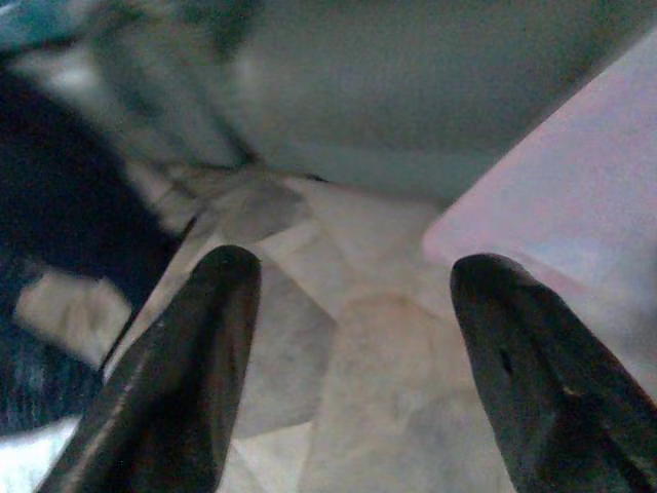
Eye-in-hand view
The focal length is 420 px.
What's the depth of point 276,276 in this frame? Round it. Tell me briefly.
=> That's 33 inches.
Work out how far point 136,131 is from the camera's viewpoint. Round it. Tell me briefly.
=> Point 136,131 sits about 36 inches away.
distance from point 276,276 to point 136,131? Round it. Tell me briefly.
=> Straight line: 18 inches.
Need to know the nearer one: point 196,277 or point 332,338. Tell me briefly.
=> That's point 196,277.
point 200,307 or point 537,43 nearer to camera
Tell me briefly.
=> That's point 200,307.
